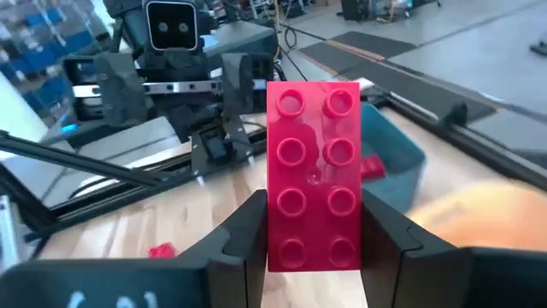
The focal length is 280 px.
How much is the distance from the spot at pixel (x=473, y=41) to the red block located at (x=312, y=171), in feet? Return JSON.
Answer: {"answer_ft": 11.8}
In this picture, how far from the camera is the red block located at (x=312, y=171), in feet? Return JSON.
Answer: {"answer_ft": 0.3}
So how far is the spot at pixel (x=34, y=89) from the spot at pixel (x=376, y=46), in feet? Return JSON.
Answer: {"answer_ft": 14.9}
Distance, the spot at pixel (x=414, y=91) to the spot at pixel (x=473, y=47), in feet? Return JSON.
Answer: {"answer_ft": 3.3}
What's the range from the camera to the spot at pixel (x=376, y=46), in feet? Return JSON.
Answer: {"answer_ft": 11.2}
Are the camera and the spot at pixel (x=397, y=79) less than 6.5 ft apart? Return JSON.
Answer: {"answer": false}
Not the pixel distance, the real one: how far is the spot at pixel (x=397, y=79) from the spot at pixel (x=429, y=92), in feet? Return JSON.
Answer: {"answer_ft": 1.4}
camera-to-spot at pixel (x=34, y=89) minus camera-to-spot at pixel (x=473, y=47), in feet? Return JSON.
Answer: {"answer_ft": 3.1}
